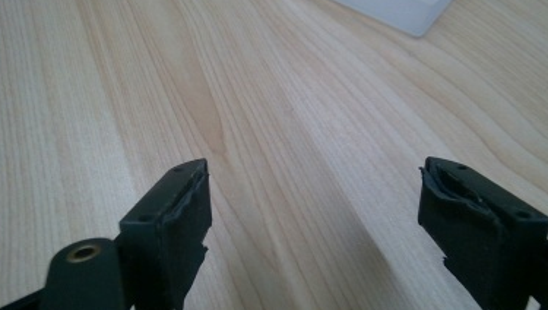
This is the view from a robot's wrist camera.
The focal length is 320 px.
Q1. Is the surface at 367,123 less than 24cm away from where the picture was taken? Return a boolean.
A1. true

Q2. please estimate depth for the surface at 462,297
I need it in cm.
A2. about 10.8cm

Q3. Find the real distance, not the image one, between the surface at 8,122 and the surface at 217,212. I need it in cm.
A3. about 11.1cm

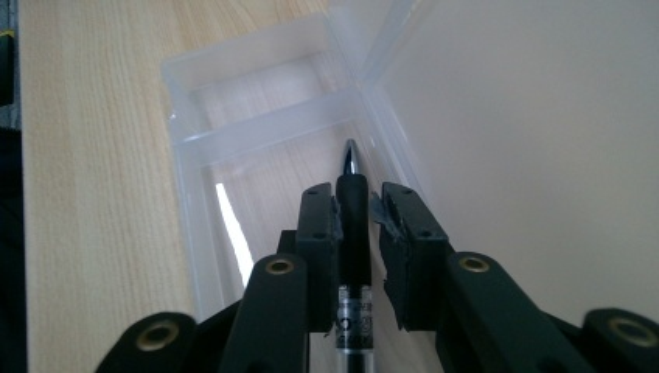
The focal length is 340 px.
Q4. Is the surface at 251,193 less than 8cm away from where the picture was taken? Return a boolean.
A4. false

Q5. please estimate depth for the surface at 535,237
I need it in cm.
A5. about 11.6cm

Q6. Find the real distance, not the image one, between the surface at 303,181 and the surface at 409,42. I need it in cm.
A6. about 8.3cm

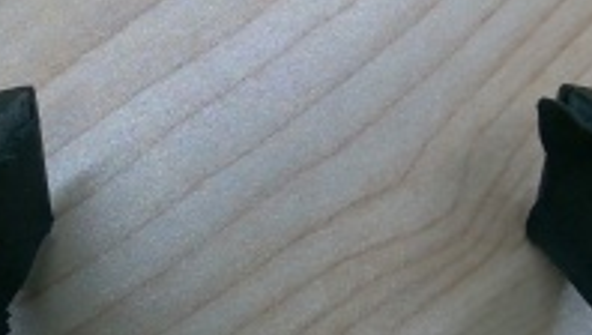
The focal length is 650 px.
Q7. Is the surface at 186,52 less than 7cm away from where the picture was taken? Return a boolean.
A7. false

Q8. please estimate depth for the surface at 10,168
I need it in cm.
A8. about 7.8cm

Q9. Find the real distance, not the image one, between the surface at 28,243 and the surface at 10,168. I need it in cm.
A9. about 1.1cm

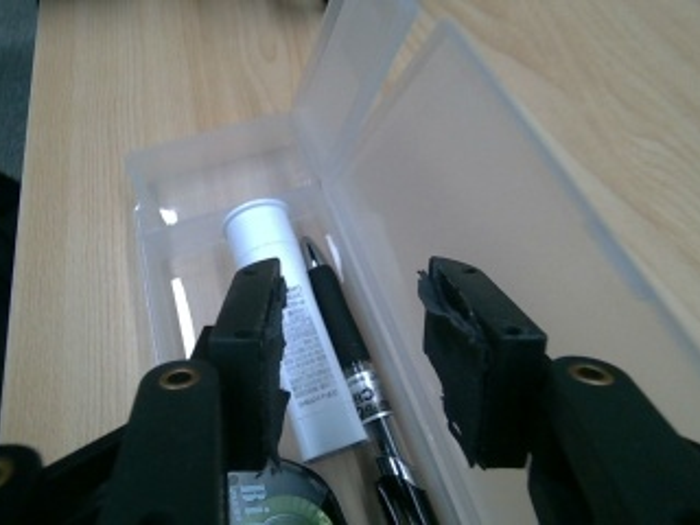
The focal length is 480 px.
Q10. Is the surface at 38,298 less than 10cm away from where the picture was taken? Return a boolean.
A10. false

Q11. please estimate depth for the surface at 246,425
I need it in cm.
A11. about 7.3cm

Q12. Find the real distance, not the image one, between the surface at 90,418 and the surface at 167,44. I need it in cm.
A12. about 19.4cm

